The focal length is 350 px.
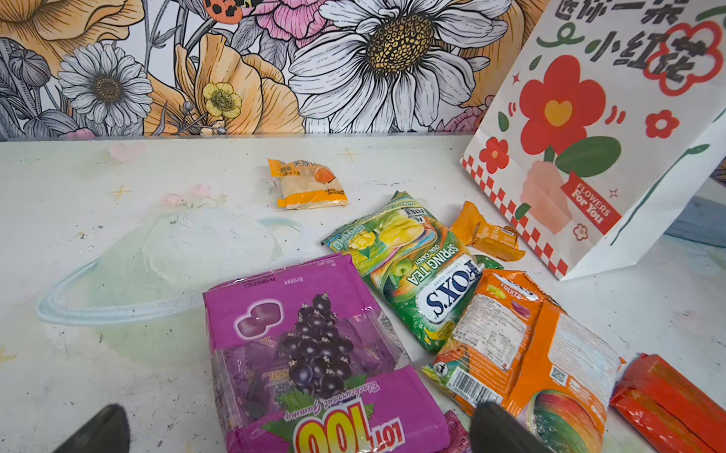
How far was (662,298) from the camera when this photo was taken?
0.449 metres

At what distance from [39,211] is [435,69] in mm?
598

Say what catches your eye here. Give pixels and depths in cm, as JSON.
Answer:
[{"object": "purple packet", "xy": [302, 357], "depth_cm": 24.0}, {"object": "green packet", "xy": [416, 270], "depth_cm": 36.6}]

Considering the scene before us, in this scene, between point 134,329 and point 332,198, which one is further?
point 332,198

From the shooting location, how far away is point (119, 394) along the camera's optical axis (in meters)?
0.253

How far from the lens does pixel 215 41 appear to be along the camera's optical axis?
0.480m

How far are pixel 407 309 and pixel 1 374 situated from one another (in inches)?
13.71

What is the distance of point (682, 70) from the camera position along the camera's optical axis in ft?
1.042

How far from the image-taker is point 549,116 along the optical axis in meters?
0.419

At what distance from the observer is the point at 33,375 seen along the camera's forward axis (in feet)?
0.810

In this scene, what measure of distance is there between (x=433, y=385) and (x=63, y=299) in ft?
1.148

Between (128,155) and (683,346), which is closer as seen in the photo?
(683,346)

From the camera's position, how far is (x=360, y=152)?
0.566 m

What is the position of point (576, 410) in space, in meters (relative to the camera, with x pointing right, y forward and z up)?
(0.154, 0.295, -0.128)

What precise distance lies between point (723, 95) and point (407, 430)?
0.312 metres

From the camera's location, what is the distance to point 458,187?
21.23 inches

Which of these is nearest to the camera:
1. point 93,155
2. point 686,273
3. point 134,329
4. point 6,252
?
point 134,329

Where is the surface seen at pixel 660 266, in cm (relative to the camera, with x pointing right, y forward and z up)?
(34.5, 48.9, -4.4)
